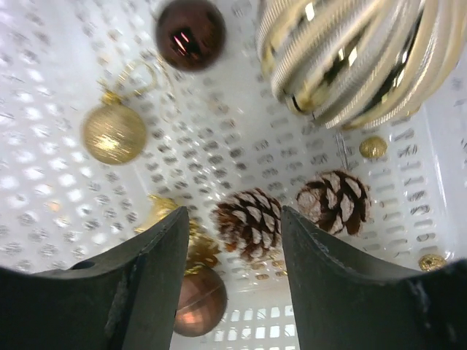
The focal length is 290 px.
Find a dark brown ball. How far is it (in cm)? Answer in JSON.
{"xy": [190, 28], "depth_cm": 14.1}
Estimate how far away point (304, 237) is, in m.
0.101
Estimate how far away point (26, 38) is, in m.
0.195
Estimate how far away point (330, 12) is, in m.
0.089
